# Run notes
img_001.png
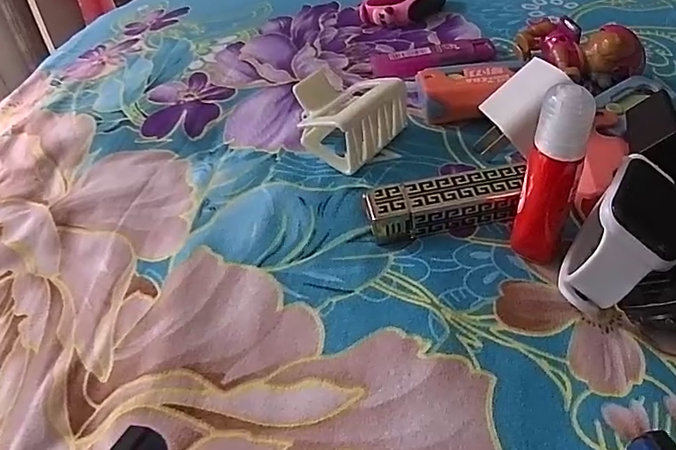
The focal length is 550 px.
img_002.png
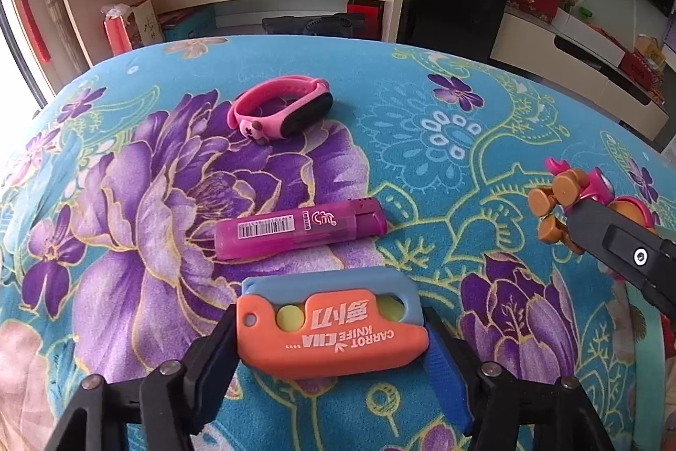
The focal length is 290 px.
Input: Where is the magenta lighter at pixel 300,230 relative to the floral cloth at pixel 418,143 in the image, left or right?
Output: left
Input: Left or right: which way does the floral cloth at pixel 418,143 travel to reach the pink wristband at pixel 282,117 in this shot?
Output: left
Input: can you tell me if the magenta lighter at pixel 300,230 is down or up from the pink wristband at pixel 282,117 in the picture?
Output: down
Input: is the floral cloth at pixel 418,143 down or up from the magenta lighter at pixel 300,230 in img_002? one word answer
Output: up
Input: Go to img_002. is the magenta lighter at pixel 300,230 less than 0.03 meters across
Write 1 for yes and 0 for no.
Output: 1
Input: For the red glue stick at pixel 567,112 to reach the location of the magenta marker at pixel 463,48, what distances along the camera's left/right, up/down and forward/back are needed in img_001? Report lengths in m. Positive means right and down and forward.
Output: [-0.015, -0.090, 0.154]
